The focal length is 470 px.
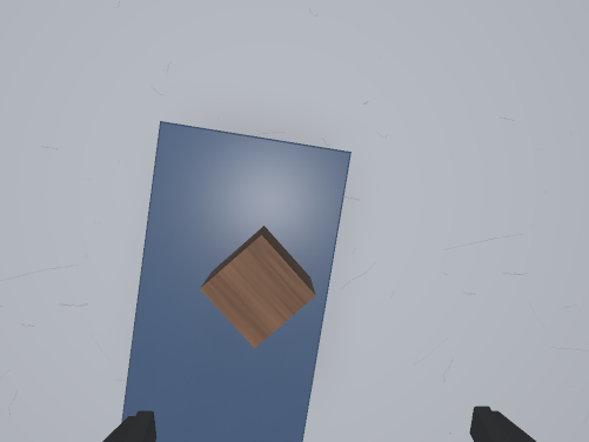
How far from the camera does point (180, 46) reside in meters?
0.289

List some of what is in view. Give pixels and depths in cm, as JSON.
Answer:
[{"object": "block", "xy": [259, 287], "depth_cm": 18.3}, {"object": "box", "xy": [189, 243], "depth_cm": 21.3}]

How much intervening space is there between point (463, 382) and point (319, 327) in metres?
0.156

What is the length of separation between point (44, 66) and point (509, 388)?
369mm

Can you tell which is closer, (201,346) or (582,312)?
(201,346)

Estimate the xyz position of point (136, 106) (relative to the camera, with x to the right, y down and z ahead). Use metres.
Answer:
(-0.099, -0.072, 0.292)

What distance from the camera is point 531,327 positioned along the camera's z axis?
31.6 cm

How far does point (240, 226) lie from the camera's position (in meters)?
0.213

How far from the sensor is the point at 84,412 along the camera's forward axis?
312mm

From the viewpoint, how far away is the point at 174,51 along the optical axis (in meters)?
0.290

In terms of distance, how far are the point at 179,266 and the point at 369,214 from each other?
13.8 centimetres

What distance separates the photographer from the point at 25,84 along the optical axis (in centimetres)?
28.9

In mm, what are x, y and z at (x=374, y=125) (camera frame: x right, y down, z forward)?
(51, -61, 298)

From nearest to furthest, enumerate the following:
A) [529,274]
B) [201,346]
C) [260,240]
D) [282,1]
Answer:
1. [260,240]
2. [201,346]
3. [282,1]
4. [529,274]

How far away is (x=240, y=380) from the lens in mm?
220

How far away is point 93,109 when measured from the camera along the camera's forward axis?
0.957 ft

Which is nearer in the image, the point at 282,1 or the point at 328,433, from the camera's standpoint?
the point at 282,1

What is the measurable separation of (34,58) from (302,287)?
0.231 m
